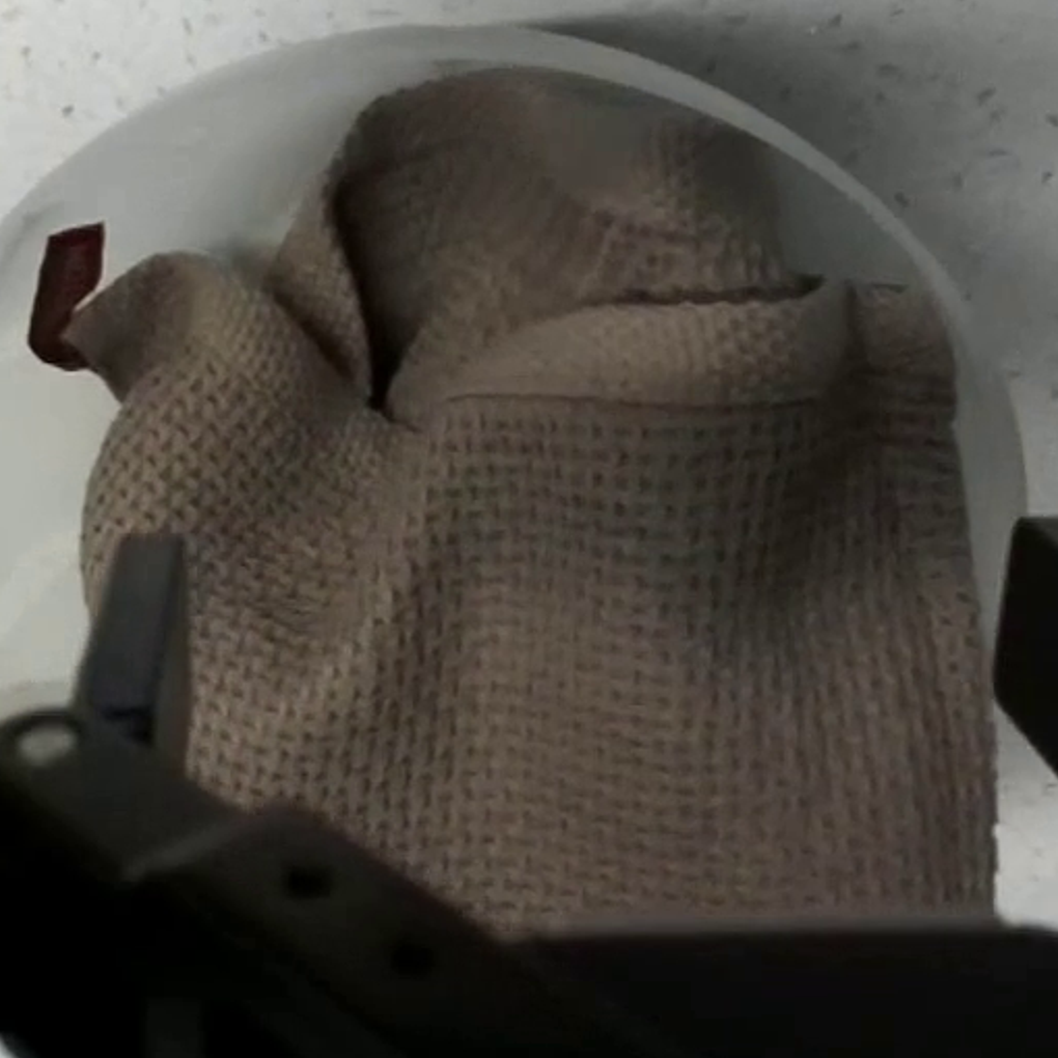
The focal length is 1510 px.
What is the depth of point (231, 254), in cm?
31.7
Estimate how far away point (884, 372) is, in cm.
25.3
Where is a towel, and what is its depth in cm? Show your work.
Position in the image: (532, 447)
Endpoints: (80, 539), (960, 472)
Apparent span = √((960 − 80)² + (539 − 472)²) = 883 px
Real span ≈ 16.2 cm
Distance = focal length × real span ÷ apparent span = 1510 × 16.2 ÷ 883 = 27.7 cm
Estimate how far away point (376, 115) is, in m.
0.29
